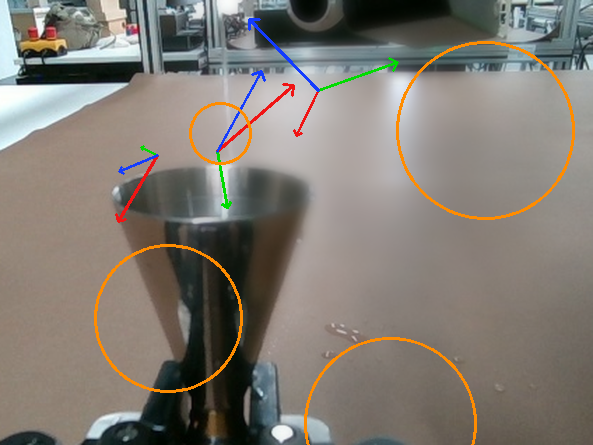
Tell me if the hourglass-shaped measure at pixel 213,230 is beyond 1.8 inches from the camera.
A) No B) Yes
B
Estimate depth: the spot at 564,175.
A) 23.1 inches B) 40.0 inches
A
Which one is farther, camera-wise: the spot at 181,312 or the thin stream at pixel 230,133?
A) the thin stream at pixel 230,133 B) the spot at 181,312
A
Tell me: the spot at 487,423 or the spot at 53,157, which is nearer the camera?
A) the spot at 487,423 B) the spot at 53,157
A
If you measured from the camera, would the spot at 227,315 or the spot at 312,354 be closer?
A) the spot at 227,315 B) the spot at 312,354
A
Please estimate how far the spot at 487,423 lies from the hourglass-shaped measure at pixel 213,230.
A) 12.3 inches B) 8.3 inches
B
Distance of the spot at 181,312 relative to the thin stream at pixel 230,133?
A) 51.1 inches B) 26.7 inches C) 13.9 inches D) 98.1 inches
B
